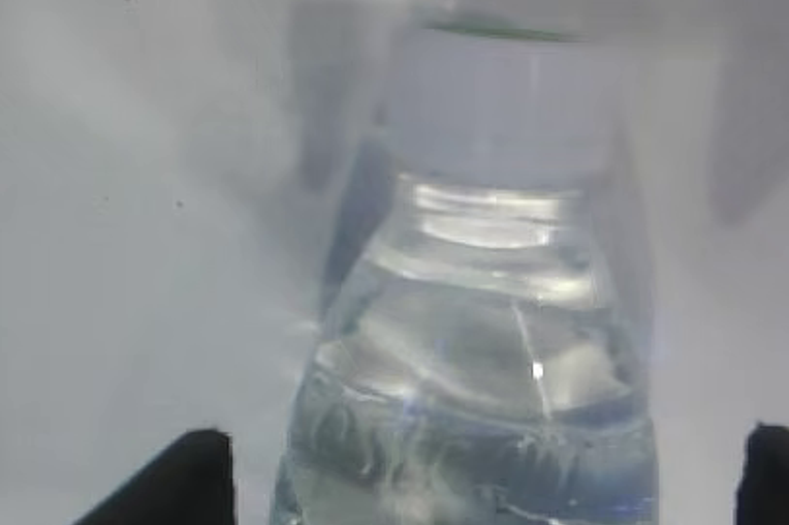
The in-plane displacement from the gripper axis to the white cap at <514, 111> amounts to 4 millimeters to the right and 44 millimeters up.
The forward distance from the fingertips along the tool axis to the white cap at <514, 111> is 25 millimeters.
